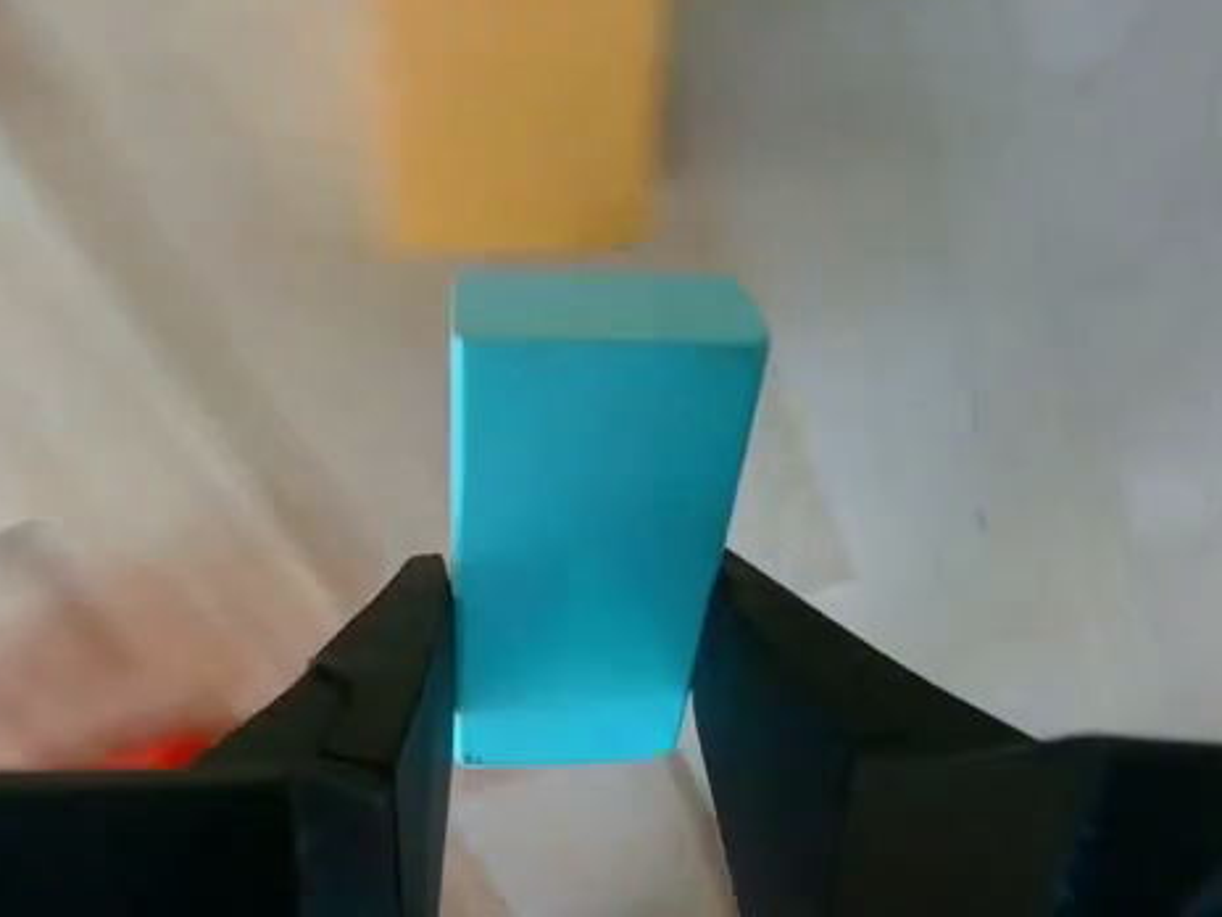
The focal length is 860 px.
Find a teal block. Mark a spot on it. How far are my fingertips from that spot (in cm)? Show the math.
Where the fingertips would meet: at (570, 599), depth ≈ 11.0 cm
Teal block: at (604, 359), depth ≈ 7.7 cm
Ahead = object depth - fingertip depth = 7.7 - 11.0 = -3.3 cm
Right of the fingertips ≈ 0.0 cm
Down from the fingertips ≈ -2.7 cm
Distance = √(ahead² + right² + down²) = √((-3.3)² + 0.0² + (-2.7)²) = 4.3 cm
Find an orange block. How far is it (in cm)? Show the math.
Position in the image: (522, 69)
Edges: (383, 110), (659, 110)
Size in the image = 659 - 383 = 276 px
True size ≈ 2.9 cm
Depth = focal length × true size / size in the image = 860 × 2.9 / 276 = 9.0 cm
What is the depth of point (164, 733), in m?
0.183
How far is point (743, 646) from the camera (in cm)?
8.2
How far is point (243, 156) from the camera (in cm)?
12.4
